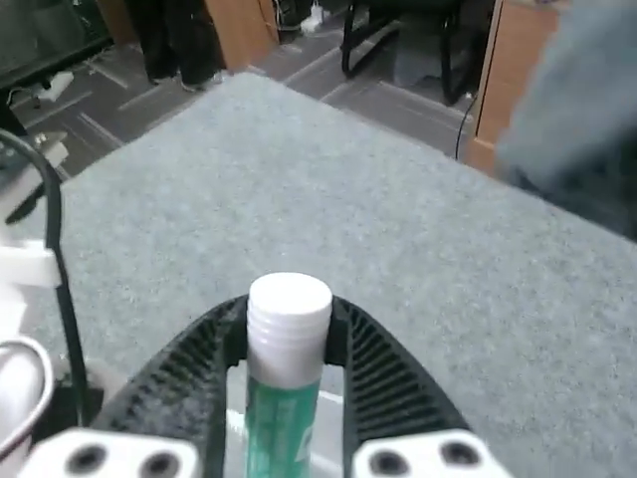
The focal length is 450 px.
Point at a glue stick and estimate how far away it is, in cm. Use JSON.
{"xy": [291, 400], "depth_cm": 12.4}
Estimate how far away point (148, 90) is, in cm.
182.3
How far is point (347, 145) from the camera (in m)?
0.525
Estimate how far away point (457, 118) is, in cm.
150.2
